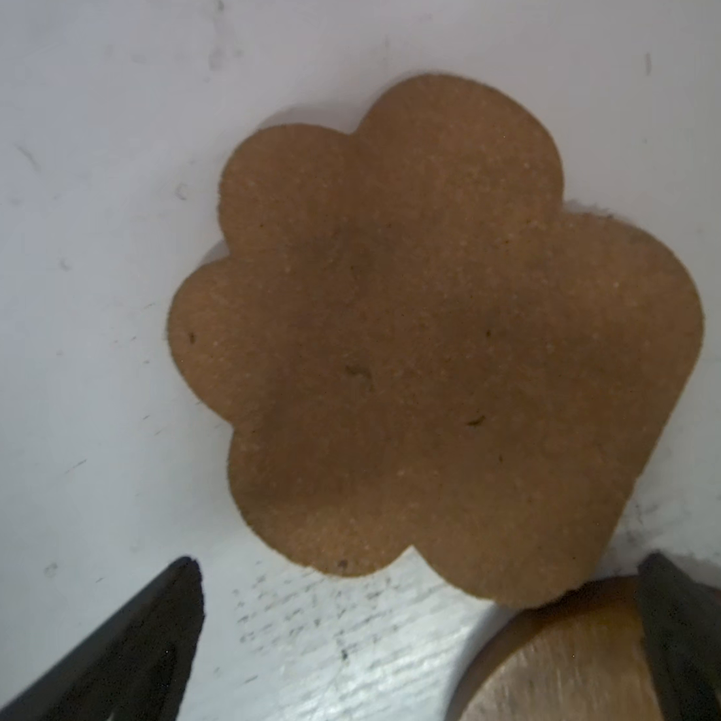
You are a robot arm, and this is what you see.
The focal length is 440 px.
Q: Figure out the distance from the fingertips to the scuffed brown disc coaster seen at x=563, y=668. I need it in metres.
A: 0.040
